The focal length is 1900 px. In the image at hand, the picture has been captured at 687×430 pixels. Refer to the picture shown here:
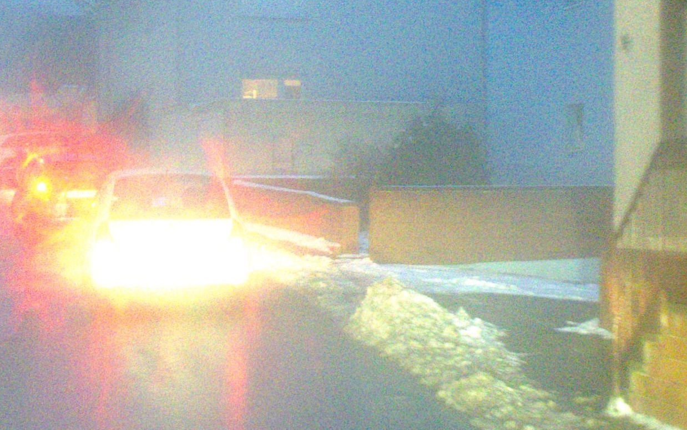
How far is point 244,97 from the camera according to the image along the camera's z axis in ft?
159

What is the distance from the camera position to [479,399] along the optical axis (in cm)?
1172

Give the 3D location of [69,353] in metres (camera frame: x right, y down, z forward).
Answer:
(-2.23, 1.11, 15.41)

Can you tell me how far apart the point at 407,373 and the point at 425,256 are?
12.0 m

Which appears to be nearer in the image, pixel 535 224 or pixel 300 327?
pixel 300 327

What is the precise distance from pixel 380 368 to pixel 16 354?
2869mm

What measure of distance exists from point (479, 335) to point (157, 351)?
12.0 ft

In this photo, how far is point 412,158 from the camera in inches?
1301

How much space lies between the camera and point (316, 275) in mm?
22528

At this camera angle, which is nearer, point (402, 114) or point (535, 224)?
point (535, 224)

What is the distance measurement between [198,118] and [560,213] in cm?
1883

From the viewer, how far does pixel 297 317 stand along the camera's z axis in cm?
1788

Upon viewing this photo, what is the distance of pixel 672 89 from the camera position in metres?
14.9

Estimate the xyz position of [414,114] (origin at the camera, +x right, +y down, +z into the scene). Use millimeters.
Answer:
(1549, -2170, 41280)

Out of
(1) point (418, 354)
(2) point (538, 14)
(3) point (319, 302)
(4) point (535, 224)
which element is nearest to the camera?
(1) point (418, 354)

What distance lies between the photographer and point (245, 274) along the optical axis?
17.9m

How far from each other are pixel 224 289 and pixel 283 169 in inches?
887

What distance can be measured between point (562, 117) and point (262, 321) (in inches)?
825

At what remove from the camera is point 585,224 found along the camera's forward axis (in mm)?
26039

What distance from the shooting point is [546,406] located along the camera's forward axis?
1156 centimetres

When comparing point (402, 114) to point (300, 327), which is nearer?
point (300, 327)

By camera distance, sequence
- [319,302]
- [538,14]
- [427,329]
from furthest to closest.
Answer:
[538,14]
[319,302]
[427,329]

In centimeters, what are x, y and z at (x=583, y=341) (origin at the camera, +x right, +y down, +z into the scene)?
(191, 100, 1513)
